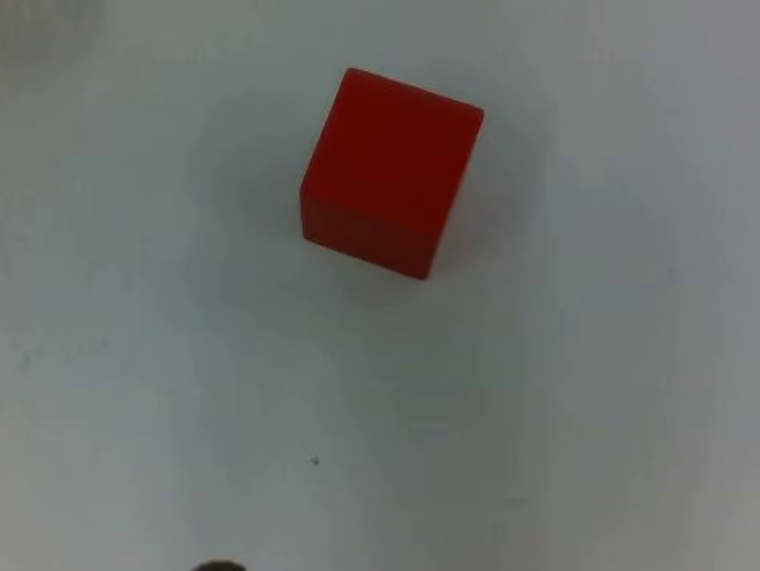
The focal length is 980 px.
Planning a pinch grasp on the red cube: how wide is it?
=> 4.9 centimeters.
